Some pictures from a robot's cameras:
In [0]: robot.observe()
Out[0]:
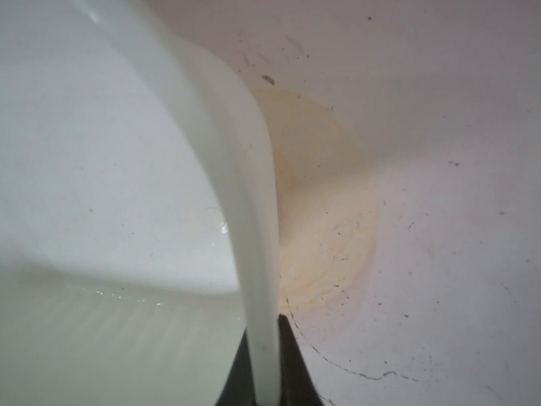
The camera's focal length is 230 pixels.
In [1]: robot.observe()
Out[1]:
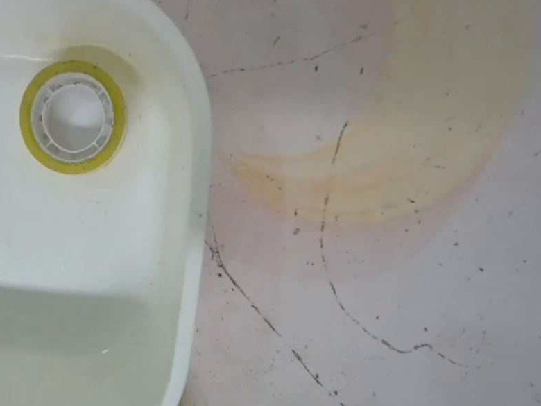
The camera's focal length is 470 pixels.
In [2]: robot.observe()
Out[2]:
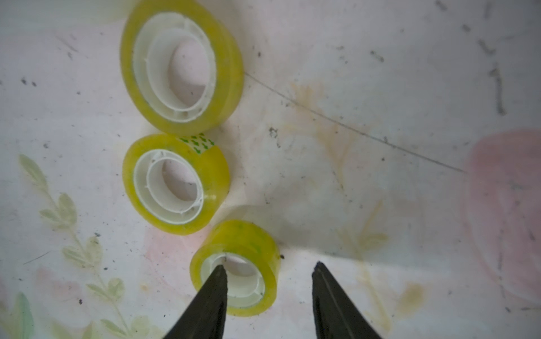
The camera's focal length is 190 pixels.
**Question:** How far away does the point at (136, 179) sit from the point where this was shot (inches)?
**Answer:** 3.6

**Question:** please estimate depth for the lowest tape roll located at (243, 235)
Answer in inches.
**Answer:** 3.9

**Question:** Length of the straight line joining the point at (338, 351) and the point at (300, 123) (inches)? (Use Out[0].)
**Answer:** 5.9

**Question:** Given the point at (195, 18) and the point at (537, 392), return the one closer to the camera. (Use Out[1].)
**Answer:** point at (195, 18)

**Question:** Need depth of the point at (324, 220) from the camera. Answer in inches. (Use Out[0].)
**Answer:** 5.9

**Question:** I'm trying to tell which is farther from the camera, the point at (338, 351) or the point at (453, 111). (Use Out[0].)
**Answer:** point at (338, 351)

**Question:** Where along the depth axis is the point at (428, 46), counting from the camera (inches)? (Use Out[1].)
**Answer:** 9.5

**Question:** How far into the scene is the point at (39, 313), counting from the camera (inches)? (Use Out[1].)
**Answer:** 7.9

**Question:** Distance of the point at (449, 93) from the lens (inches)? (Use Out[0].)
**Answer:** 4.7

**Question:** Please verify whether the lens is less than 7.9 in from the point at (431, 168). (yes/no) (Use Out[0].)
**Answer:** Yes

